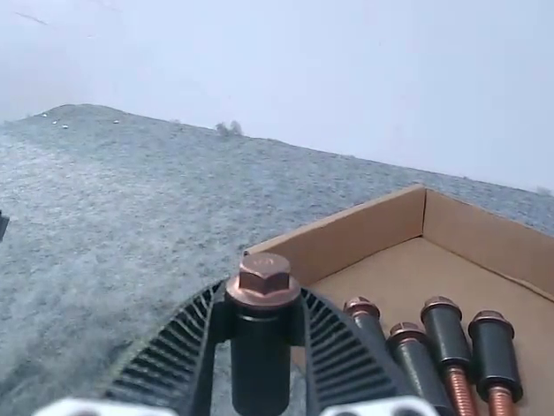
Estimate the distance that separates the pale wall at (304, 58) and the spot at pixel (279, 164). (in metres) A rough figure will do. 0.12
What distance is the pale wall at (304, 58) from the camera at in metres? A rough figure will do. 0.45
How far is the spot at pixel (34, 333) from the spot at pixel (93, 61) in metres? A rough figure will do. 0.54
